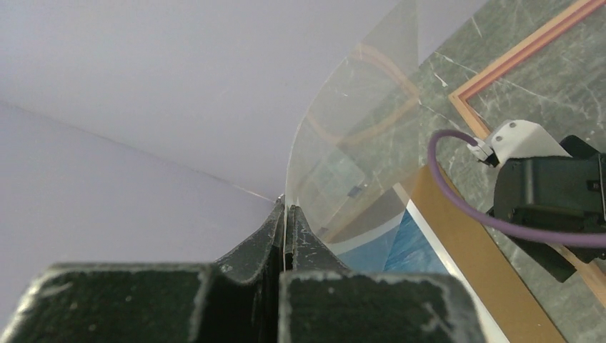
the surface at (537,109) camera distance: 0.480m
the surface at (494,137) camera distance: 0.338m
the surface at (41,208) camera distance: 0.457m
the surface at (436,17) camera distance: 0.613m
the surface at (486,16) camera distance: 0.602m
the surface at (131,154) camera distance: 0.645m
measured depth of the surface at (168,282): 0.033m
